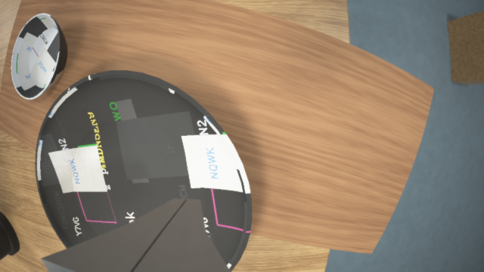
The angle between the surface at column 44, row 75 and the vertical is 90°.
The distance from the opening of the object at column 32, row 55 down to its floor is 0.023 m.
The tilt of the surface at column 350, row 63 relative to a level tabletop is 0°.
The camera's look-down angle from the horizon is 81°.
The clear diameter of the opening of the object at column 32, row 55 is 0.097 m.
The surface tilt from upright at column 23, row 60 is 30°.
